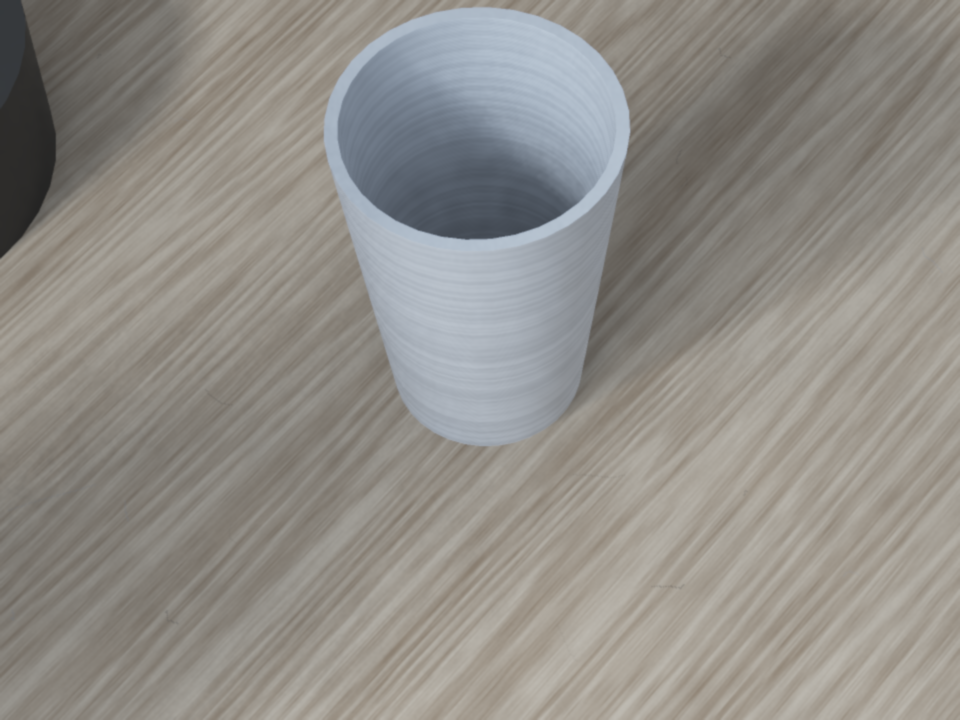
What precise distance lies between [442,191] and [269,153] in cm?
8.0

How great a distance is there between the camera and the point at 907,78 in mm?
717

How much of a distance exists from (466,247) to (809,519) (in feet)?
0.423

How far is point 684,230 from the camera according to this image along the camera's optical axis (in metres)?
0.692

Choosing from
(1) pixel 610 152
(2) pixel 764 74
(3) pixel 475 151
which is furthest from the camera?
(2) pixel 764 74

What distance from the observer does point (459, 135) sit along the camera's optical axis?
0.633 m

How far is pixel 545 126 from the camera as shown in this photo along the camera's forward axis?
0.625m

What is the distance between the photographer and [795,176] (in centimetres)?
70.0

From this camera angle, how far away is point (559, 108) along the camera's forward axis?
617mm

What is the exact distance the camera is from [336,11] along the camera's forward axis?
735 mm

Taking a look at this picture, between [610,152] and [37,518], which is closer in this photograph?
[610,152]

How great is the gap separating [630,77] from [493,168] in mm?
91

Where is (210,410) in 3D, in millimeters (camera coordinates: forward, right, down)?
(666, -68, 13)

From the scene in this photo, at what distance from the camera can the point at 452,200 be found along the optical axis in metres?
0.650

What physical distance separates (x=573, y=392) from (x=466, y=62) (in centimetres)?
9.4

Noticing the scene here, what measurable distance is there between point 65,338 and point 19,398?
0.068 ft

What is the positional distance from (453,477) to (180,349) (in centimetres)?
8.0

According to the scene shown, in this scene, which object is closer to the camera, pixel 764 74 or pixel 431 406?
pixel 431 406

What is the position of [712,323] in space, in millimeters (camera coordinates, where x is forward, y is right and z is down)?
(676, 60, -9)

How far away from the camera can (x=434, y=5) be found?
73.5cm

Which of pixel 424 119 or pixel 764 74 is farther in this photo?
pixel 764 74

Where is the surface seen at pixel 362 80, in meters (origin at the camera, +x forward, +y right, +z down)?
(0.599, -0.027, -0.063)

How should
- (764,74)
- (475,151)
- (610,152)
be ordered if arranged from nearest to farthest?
1. (610,152)
2. (475,151)
3. (764,74)
